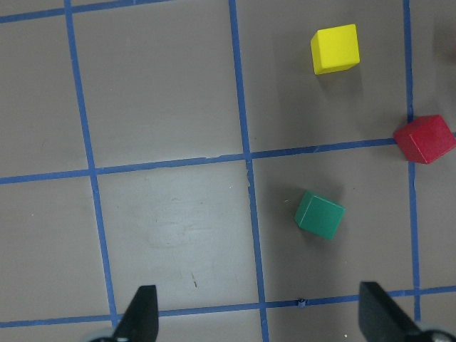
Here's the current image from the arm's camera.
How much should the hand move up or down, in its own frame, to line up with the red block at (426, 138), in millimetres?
Up: 70 millimetres

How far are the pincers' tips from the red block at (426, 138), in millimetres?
386 millimetres

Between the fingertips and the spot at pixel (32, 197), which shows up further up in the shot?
The spot at pixel (32, 197)

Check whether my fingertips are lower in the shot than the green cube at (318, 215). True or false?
True

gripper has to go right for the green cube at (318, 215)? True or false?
True

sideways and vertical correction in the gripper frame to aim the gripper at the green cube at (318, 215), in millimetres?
Right: 107 millimetres, then down: 35 millimetres

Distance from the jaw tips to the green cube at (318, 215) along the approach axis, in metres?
0.291 metres

